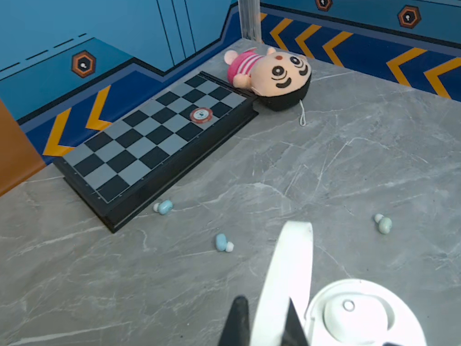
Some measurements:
Query: Which has the narrower real-world width, the chessboard located at x=119, y=170 or the plush doll?
Result: The plush doll.
Query: Which way along the image's horizontal axis does the poker chip need to go to meet the plush doll? Reply with left or right.
Result: Right.
Query: Picture-wise, is the chessboard located at x=119, y=170 up or down from the plush doll?
Result: Down.
Query: From the chessboard located at x=119, y=170, in which camera directions and by how much does the poker chip located at x=201, y=115 lie? Left/right, up/down, forward/back please.
Result: Right: 10.7 centimetres, up: 8.3 centimetres, forward: 8.1 centimetres.
